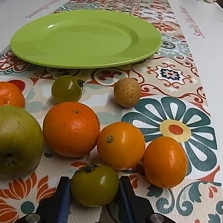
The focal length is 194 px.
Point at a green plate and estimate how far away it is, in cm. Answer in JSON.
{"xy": [85, 39], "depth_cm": 26.3}
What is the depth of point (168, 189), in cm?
12.7
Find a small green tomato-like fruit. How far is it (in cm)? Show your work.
Pixel: (95, 187)
Opposite edges: (70, 187), (118, 184)
Size in the image = sqrt((118 - 70)^2 + (187 - 184)^2) = 48 px
Actual size ≈ 2.8 cm
Distance from the camera = focal length * actual size / size in the image = 194 * 2.8 / 48 = 11.3 cm
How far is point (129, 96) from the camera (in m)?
0.164
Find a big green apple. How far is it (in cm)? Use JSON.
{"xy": [9, 140], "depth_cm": 10.5}
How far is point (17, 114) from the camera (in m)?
0.113
